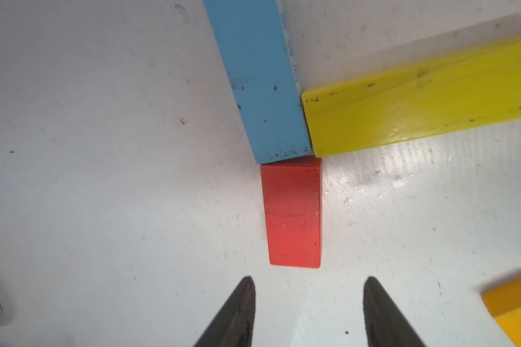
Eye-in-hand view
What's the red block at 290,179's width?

2.8 centimeters, roughly.

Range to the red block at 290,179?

Approximately 11.4 centimeters.

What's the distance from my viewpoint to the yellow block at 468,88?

Close to 9.1 centimeters.

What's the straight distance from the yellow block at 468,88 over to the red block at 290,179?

Roughly 8.0 centimeters.

